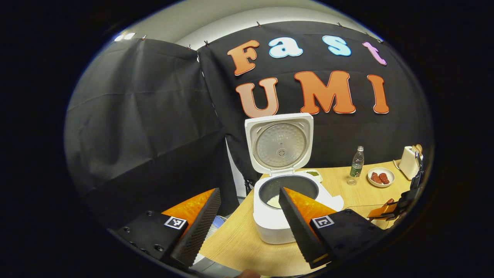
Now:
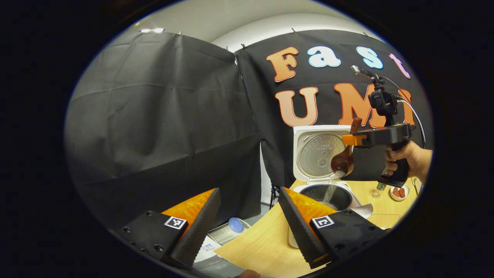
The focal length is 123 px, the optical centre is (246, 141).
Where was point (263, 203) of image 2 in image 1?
[239, 197]
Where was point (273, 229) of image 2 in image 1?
[245, 225]
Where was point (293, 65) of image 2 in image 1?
[253, 57]
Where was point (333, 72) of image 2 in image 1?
[294, 61]
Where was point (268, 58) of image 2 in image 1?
[228, 52]
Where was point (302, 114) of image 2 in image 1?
[263, 106]
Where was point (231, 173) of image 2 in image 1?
[198, 172]
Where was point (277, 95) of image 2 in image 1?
[237, 88]
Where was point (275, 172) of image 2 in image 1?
[245, 166]
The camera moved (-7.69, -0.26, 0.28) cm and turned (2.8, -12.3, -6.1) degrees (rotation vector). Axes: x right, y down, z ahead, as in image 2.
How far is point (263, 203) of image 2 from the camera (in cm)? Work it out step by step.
Match in image 1: (239, 197)
Lens distortion: too large to triangulate
Depth: about 141.9 cm
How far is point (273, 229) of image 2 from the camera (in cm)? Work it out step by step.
Match in image 1: (245, 225)
Lens distortion: too large to triangulate
Depth: about 36.8 cm
